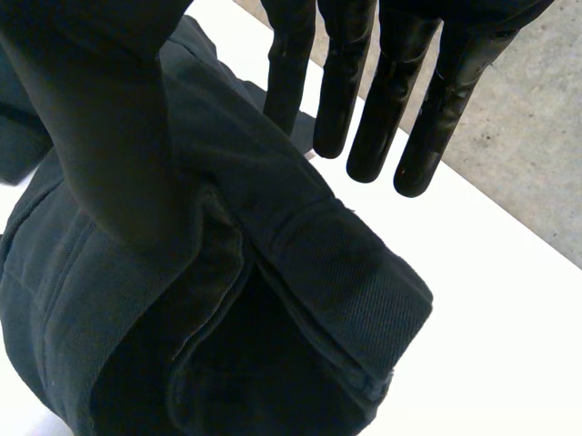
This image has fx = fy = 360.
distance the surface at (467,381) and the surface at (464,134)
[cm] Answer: My estimate is 42.2 centimetres.
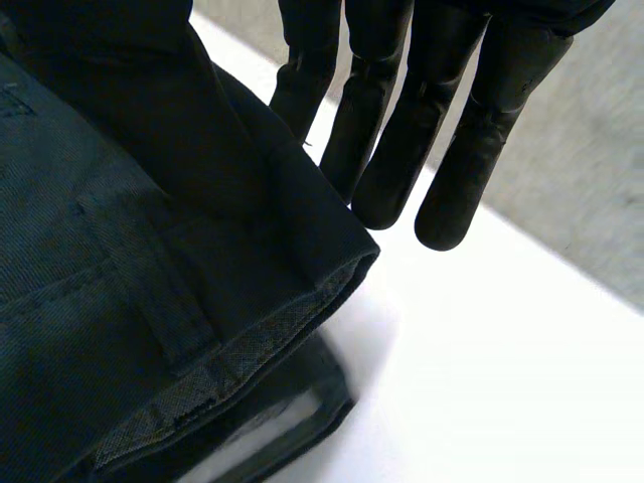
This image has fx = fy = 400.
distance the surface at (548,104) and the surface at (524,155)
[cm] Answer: My estimate is 6.7 centimetres.
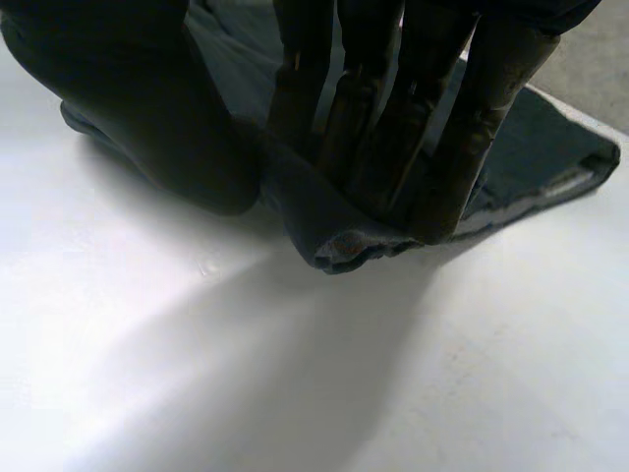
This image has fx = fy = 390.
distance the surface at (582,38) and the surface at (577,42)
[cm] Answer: My estimate is 0.7 centimetres.
